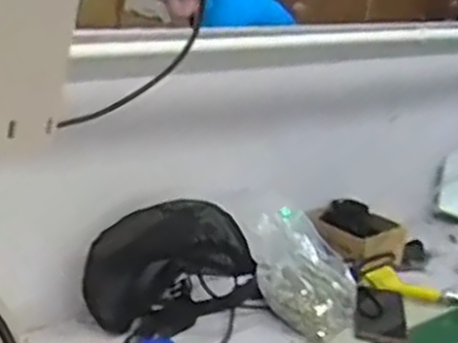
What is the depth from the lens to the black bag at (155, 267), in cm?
107.1
